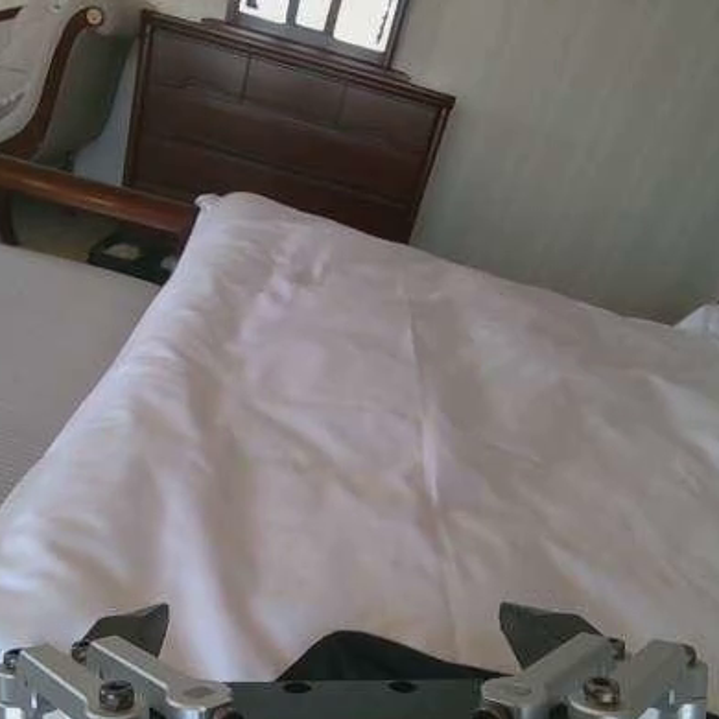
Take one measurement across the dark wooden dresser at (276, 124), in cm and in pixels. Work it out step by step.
Physical span ≈ 113.9 cm
Edges: (135, 98), (434, 155)
Span in the image = sqrt((434 - 135)^2 + (155 - 98)^2) = 304 px
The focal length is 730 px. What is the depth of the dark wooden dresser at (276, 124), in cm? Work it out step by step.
Depth = focal length * physical span / span in the image = 730 * 113.9 / 304 = 273.5 cm
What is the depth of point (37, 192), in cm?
144.3
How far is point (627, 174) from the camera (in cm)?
316.9
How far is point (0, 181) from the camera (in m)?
1.425
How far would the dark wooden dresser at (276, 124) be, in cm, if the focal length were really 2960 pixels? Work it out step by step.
Depth = focal length * physical span / span in the image = 2960 * 113.9 / 304 = 1109.0 cm
